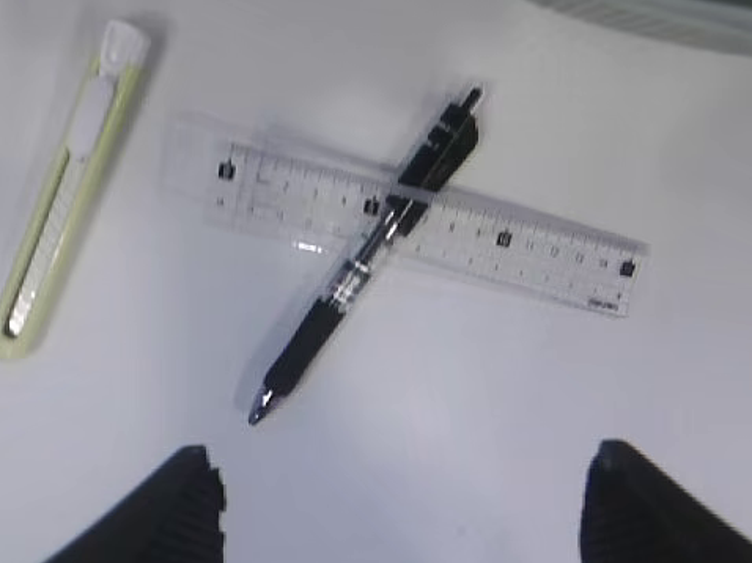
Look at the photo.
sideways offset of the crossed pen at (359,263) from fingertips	1 centimetre left.
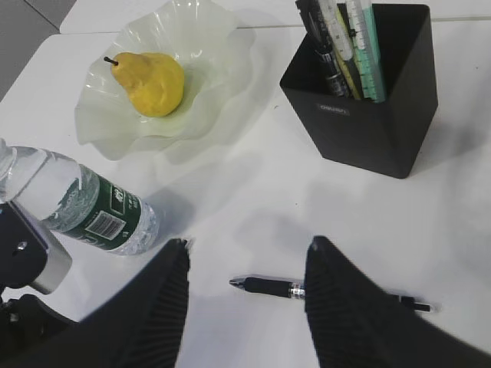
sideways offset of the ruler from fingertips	9 centimetres right.
